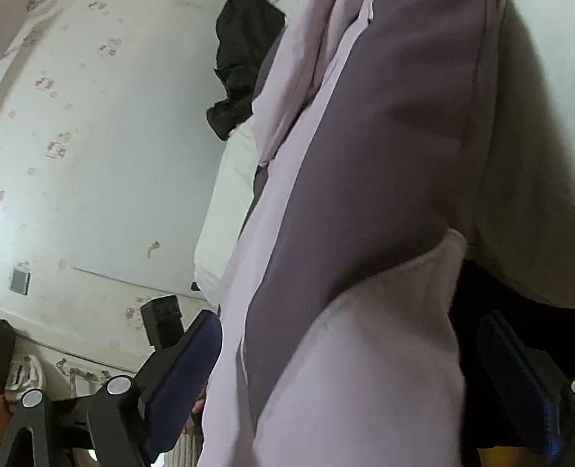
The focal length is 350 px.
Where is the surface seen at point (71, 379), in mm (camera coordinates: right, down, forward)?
(-782, 507, 974)

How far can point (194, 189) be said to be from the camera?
1324 mm

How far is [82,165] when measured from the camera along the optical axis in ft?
4.00

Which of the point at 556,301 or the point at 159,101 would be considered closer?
the point at 556,301

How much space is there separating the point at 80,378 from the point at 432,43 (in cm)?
132.5

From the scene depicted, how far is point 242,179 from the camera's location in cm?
93.3

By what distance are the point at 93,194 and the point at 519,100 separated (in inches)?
54.82

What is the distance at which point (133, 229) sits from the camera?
4.014 feet

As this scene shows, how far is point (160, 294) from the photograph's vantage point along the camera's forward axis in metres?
1.21

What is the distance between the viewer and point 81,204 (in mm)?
1182

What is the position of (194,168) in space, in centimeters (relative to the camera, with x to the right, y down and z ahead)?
(-37.9, -25.5, 134.2)

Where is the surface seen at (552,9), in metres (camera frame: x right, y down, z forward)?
(0.100, -0.089, 0.085)

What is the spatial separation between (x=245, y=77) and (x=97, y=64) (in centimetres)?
89.2

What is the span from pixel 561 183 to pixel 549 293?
0.08 metres

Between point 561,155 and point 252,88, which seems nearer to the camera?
point 561,155

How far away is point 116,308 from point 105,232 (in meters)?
0.28

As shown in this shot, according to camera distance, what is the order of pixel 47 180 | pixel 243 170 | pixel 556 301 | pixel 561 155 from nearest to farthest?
1. pixel 561 155
2. pixel 556 301
3. pixel 243 170
4. pixel 47 180

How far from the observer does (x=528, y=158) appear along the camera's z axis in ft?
0.40

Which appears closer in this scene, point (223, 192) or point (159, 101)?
point (223, 192)

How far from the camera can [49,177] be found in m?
1.18

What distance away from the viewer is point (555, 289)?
0.14m

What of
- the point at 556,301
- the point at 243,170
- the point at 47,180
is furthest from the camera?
the point at 47,180

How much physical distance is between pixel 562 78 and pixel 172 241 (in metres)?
1.29
